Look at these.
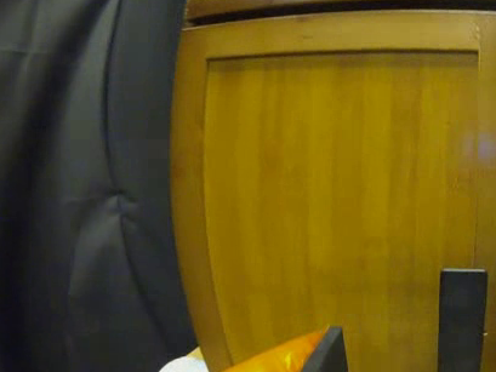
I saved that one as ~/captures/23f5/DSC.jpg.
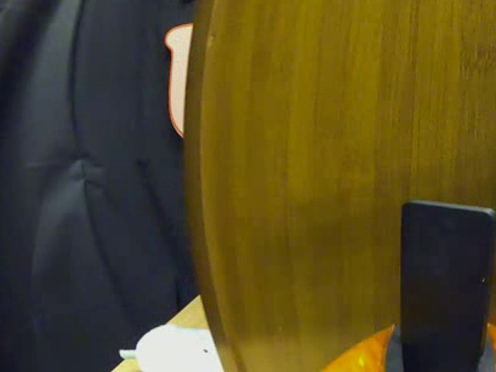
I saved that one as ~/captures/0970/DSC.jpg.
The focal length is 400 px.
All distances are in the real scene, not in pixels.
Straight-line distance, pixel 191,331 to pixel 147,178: 514mm.
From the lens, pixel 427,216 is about 115mm away.
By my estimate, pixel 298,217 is 221mm from the camera.
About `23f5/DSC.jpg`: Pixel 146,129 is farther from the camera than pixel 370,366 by 755mm.
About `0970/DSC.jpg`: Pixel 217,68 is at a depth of 277mm.
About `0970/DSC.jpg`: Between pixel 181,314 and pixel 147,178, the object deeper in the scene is pixel 147,178.
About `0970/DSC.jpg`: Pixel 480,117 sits 133mm from the camera.
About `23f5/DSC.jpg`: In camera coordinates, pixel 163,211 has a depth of 1059mm.
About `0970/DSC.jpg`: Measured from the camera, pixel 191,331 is 583mm away.
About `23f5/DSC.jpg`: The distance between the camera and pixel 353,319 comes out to 283mm.
